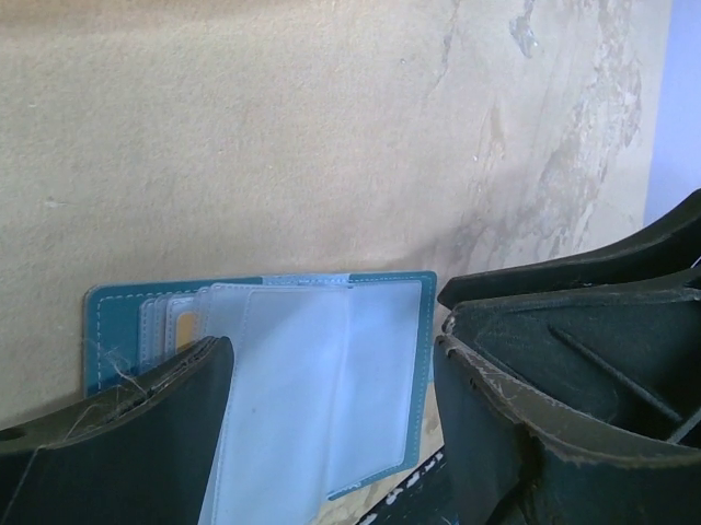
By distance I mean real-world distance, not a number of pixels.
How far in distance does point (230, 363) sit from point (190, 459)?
0.135ft

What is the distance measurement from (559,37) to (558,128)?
0.061 metres

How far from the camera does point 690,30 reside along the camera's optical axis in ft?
1.669

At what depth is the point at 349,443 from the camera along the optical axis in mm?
218

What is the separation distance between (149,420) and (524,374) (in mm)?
127

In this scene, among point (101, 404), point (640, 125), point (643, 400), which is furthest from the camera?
point (640, 125)

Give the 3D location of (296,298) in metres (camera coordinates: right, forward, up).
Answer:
(-0.021, 0.182, -0.014)

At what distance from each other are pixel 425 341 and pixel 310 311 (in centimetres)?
8.8

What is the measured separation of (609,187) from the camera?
0.450m

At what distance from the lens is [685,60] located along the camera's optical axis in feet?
1.699

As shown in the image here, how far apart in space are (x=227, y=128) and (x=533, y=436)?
0.419ft

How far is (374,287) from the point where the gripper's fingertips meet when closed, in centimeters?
7.3

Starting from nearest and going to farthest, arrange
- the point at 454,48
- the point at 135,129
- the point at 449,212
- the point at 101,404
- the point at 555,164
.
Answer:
the point at 101,404 → the point at 135,129 → the point at 454,48 → the point at 449,212 → the point at 555,164

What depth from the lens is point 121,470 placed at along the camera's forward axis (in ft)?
0.256

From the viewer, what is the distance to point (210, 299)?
158mm

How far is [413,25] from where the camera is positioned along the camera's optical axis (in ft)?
0.689

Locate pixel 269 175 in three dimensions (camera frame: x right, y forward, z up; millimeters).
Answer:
(-29, 169, 31)

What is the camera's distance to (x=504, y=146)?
288 mm

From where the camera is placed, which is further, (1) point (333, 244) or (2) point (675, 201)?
(2) point (675, 201)

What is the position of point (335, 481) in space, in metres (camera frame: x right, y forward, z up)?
(-0.007, 0.218, -0.102)

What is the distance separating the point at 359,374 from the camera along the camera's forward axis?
216 millimetres

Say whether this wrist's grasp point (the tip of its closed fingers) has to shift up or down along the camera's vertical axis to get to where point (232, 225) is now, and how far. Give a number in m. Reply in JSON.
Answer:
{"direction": "up", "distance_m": 0.039}

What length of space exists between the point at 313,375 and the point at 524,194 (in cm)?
20.6

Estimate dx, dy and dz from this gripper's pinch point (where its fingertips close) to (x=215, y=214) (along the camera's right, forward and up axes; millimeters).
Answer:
(-38, 7, 42)

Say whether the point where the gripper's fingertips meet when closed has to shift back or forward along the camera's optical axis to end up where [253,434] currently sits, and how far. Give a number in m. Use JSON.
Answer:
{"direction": "forward", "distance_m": 0.028}

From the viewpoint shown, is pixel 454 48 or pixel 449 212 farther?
pixel 449 212

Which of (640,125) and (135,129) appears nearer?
(135,129)
